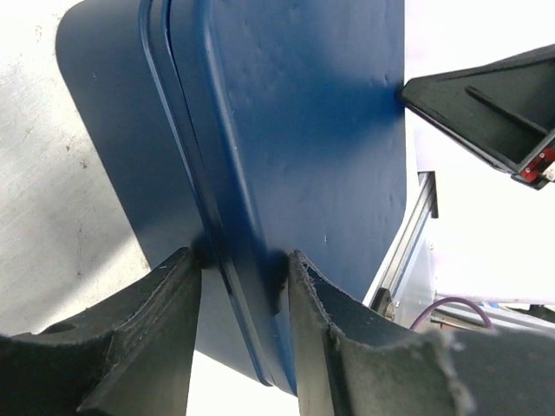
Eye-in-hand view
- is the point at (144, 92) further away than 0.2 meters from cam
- no
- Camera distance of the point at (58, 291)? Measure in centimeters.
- ~14.1 centimeters
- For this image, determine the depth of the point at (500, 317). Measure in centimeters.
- ~67.8 centimeters
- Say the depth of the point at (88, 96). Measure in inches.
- ~5.1 inches
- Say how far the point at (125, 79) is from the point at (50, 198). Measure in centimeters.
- ~5.7 centimeters
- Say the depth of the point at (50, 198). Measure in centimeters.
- ~13.4 centimeters
